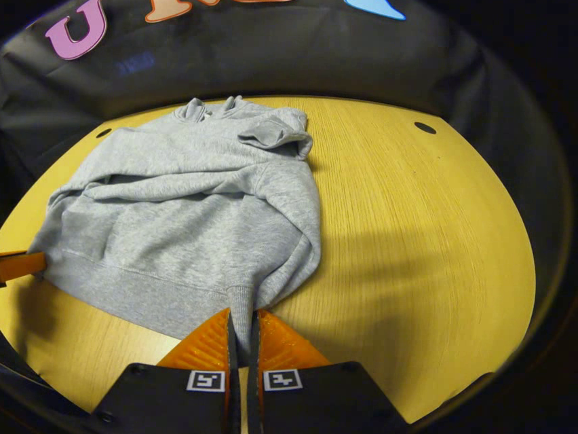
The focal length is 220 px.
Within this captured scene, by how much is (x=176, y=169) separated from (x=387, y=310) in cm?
27.3

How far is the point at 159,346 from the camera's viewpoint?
4.57 inches

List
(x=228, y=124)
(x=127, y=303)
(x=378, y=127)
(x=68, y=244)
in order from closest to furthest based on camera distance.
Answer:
1. (x=127, y=303)
2. (x=68, y=244)
3. (x=228, y=124)
4. (x=378, y=127)

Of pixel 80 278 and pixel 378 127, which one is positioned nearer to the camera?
pixel 80 278

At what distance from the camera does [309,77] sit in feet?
1.471

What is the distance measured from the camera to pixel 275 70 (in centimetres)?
43.2

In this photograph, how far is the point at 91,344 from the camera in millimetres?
98

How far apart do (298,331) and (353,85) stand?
1.984 feet

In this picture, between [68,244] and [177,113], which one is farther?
[177,113]

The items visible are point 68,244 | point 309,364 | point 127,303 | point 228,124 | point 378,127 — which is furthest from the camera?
point 378,127

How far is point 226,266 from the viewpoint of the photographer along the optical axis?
0.158 meters

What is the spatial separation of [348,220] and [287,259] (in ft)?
0.271

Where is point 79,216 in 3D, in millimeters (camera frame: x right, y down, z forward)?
(-261, -3, 181)

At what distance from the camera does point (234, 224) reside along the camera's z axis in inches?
7.46

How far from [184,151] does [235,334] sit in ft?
0.805

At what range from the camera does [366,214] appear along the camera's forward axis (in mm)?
221

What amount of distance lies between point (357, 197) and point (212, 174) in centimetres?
16.1

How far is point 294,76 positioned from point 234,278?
546 mm

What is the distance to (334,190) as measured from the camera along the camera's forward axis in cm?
24.3

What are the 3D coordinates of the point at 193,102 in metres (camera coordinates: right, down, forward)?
(-0.204, -0.302, 0.403)

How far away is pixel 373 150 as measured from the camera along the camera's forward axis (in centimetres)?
30.9

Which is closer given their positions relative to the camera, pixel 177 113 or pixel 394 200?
pixel 394 200

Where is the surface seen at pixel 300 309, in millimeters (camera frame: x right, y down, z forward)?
(11, 79, 153)
